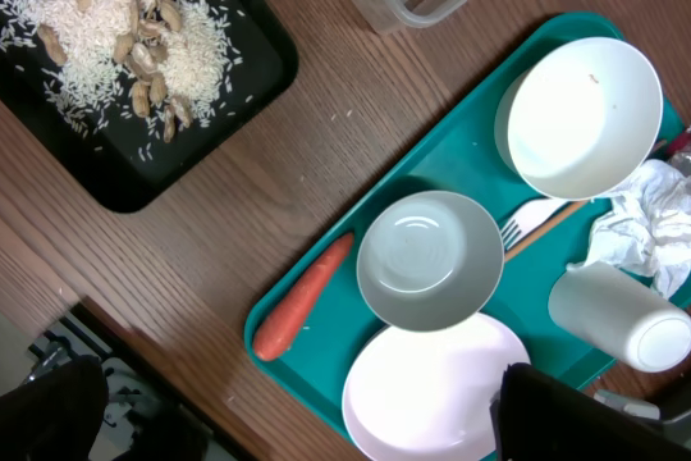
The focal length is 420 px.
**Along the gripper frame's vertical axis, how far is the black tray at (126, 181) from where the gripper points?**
4.2 cm down

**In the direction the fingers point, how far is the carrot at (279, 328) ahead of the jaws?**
21.5 cm

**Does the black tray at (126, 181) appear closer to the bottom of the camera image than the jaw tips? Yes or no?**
No

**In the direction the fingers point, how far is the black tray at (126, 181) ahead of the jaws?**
25.7 cm

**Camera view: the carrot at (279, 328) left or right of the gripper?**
Left

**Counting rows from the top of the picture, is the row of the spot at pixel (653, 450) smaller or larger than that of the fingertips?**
Larger

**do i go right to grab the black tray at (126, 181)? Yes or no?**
No

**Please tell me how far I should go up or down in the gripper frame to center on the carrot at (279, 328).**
16.1 cm down

